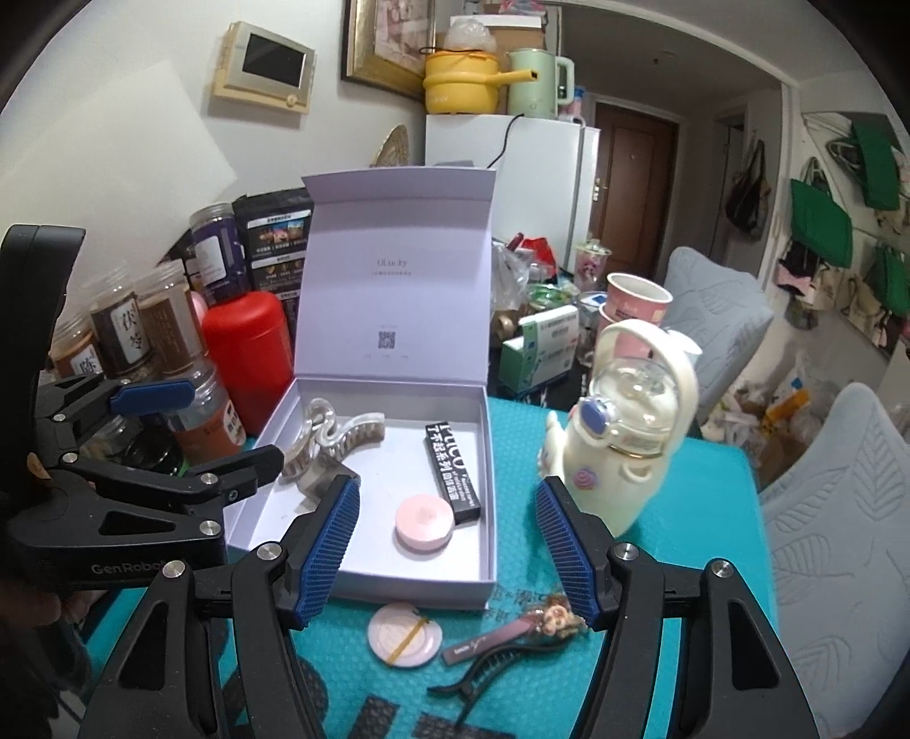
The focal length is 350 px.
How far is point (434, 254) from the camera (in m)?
0.37
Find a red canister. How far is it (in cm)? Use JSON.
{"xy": [248, 347], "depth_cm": 31.8}
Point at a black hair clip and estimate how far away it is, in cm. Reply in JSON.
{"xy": [484, 668], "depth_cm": 18.5}
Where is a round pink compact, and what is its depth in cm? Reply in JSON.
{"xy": [424, 520], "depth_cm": 27.7}
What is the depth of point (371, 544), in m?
0.28
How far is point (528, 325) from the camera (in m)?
0.41
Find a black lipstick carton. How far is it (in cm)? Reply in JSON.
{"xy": [453, 472], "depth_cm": 32.3}
